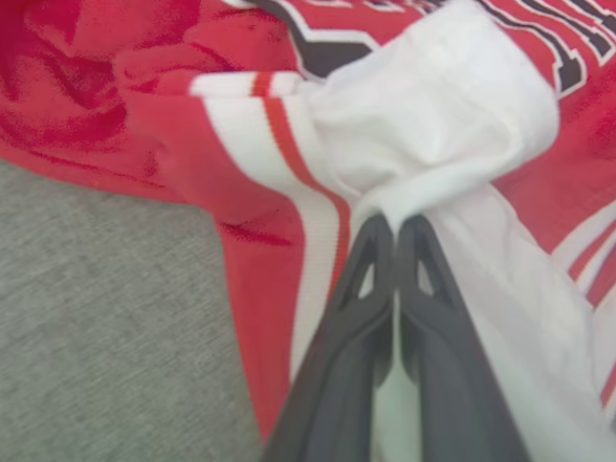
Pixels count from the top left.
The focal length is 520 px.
Depth-wise, of the spot at (255, 228) and the spot at (463, 444), the nearer is the spot at (463, 444).
In this image, the depth of the spot at (102, 415) is roughly 14.4 cm.
From where the picture was taken, the spot at (123, 327) is about 14.9 cm away.
The z-distance from the camera to the spot at (2, 161) is 16.0 cm.
The estimated distance from the spot at (463, 444) to the spot at (2, 161) is 15.1 cm.
The camera depth at the spot at (188, 244) is 15.4 cm.
Measured from the camera, the spot at (101, 105) is 15.2 cm away.
